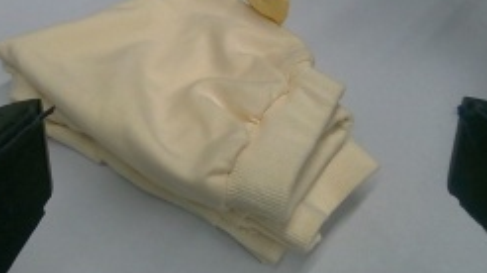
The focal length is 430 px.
Q1. will need to grip the cloth near (191, 93), how wide is it
A1. Best guess: 7.6 inches.

Q2. How far is the cloth near (191, 93) from me, looking through this camera?
A2. Looks like 9.2 inches.

